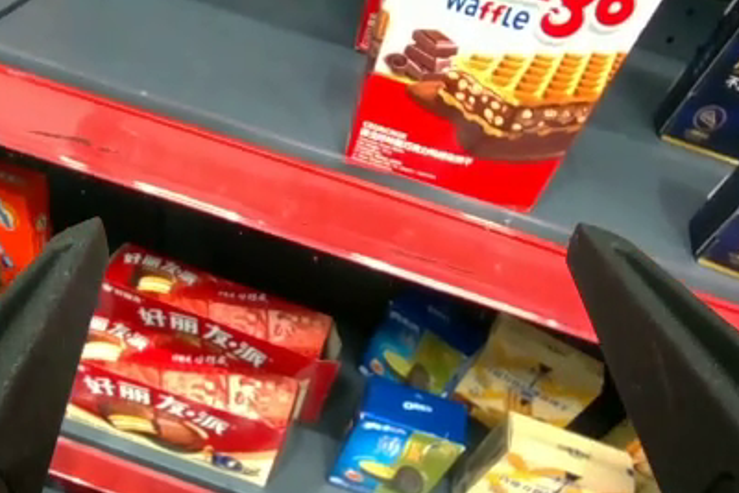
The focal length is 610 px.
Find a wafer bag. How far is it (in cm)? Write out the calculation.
Location: (512, 36)
Edge pixels: (380, 5), (617, 69)
Size in the image = √((617 - 380)² + (69 - 5)²) = 245 px
True size ≈ 10.3 cm
Depth = focal length × true size / size in the image = 610 × 10.3 / 245 = 25.6 cm
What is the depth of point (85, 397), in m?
0.564
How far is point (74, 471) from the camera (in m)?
0.620
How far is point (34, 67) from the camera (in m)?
0.302
